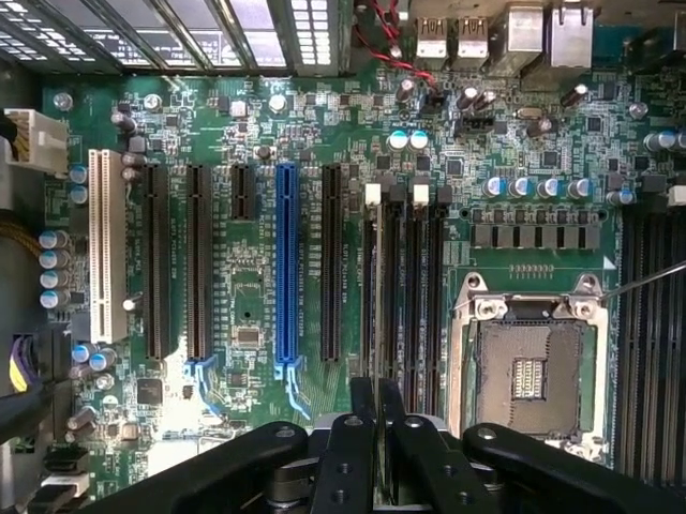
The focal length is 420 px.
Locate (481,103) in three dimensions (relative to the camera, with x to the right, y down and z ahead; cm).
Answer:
(6.3, -7.2, 19.0)

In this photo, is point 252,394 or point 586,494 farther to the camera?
point 252,394

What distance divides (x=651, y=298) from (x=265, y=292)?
183mm

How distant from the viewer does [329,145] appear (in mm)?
198

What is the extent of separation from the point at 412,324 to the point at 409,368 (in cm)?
2.1

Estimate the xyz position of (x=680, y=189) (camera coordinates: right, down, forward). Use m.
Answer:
(0.148, -0.032, 0.182)

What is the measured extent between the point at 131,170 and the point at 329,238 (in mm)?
93

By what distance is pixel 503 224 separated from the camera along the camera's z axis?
0.200 m

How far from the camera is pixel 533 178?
0.655 ft

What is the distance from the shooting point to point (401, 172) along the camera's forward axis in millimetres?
199

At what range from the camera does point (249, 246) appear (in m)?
0.200

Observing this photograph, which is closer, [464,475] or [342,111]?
[464,475]

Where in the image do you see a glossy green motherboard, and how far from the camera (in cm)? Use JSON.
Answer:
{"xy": [257, 320], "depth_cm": 20.2}

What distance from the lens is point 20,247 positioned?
189 millimetres

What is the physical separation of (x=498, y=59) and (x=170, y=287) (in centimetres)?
18.0

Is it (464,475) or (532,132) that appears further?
(532,132)

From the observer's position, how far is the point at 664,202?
0.602ft

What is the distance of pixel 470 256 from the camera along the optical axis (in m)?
0.201
